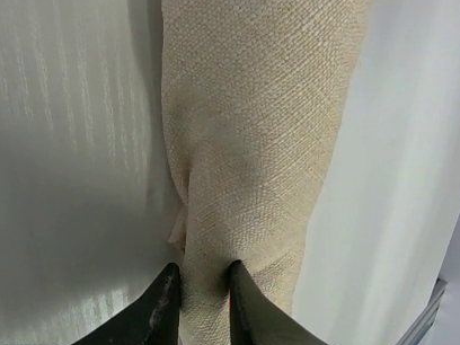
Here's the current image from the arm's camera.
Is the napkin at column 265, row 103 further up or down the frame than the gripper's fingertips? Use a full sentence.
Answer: In the frame, the napkin at column 265, row 103 appears further up.
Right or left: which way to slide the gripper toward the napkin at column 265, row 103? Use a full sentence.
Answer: Relative to the end effector, the napkin at column 265, row 103 falls on the right.
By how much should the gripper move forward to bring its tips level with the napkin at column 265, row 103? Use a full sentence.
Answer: Moving straight along its axis, the tool tip reaches the level of the napkin at column 265, row 103 after 15 millimetres.
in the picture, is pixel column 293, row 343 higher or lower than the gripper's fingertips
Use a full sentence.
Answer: Pixel column 293, row 343 is lower in the picture.
